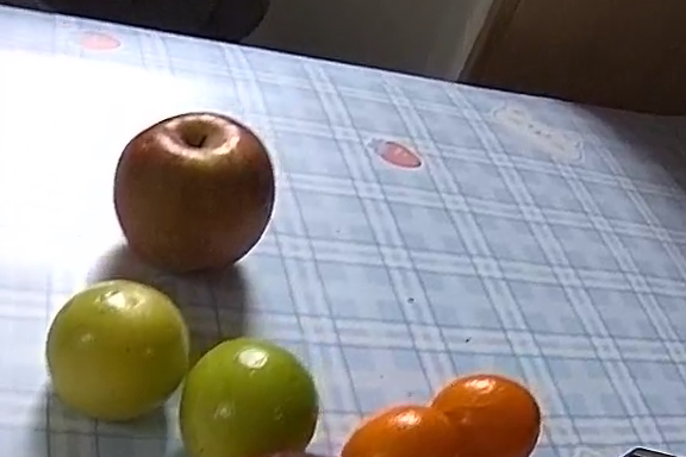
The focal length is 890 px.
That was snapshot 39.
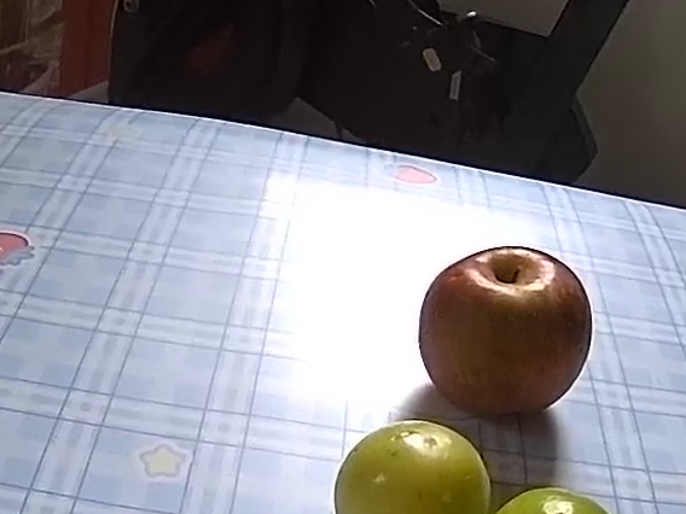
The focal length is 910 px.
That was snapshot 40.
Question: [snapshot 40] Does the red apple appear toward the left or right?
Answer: right

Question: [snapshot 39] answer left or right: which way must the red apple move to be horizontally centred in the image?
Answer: right

